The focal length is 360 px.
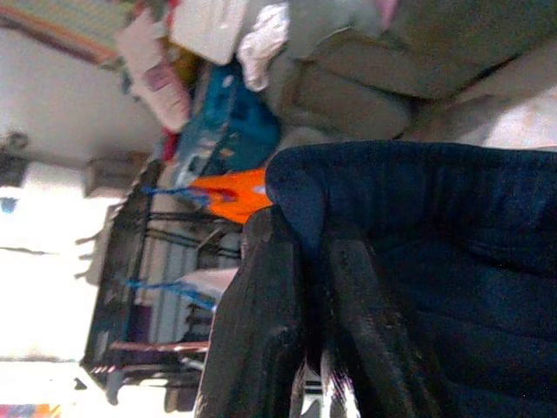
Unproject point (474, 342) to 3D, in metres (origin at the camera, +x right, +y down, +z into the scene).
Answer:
(0.052, 0.036, 0.094)

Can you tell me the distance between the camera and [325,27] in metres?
0.807

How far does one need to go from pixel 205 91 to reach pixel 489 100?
80.2cm

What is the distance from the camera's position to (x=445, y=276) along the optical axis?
0.341 feet

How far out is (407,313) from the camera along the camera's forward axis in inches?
2.40

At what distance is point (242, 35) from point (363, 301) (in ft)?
3.541

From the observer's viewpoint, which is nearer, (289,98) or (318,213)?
(318,213)

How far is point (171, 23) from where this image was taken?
40.57 inches

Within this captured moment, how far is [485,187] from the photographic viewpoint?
0.119 meters

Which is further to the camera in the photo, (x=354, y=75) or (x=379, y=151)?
(x=354, y=75)

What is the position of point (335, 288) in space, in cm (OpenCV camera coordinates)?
(1.0, 1.5, 6.5)

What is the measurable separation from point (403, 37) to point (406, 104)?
0.910 feet

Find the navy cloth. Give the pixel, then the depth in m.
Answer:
[452,262], 0.112 m

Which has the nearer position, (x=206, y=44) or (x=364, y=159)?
(x=364, y=159)

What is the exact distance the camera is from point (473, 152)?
0.115 meters

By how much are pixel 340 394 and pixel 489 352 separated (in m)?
0.056

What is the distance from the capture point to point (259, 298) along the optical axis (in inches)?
2.43

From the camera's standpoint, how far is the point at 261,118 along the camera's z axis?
3.590 feet
